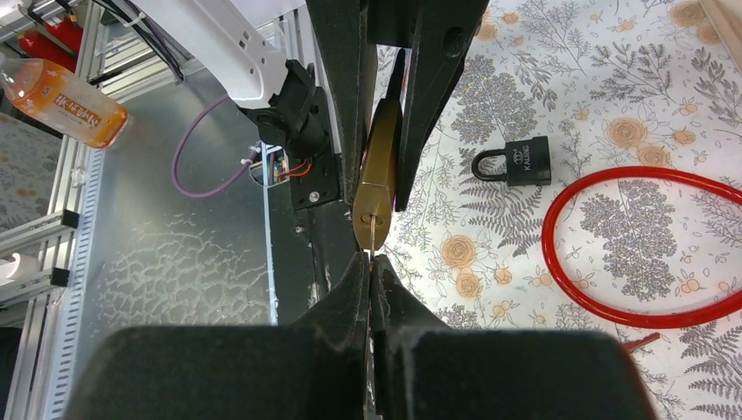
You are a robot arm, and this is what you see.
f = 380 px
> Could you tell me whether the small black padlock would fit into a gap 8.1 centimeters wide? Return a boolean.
true
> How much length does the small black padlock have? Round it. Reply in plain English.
Probably 9 centimeters.
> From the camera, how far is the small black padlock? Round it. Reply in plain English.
Its depth is about 43 centimeters.
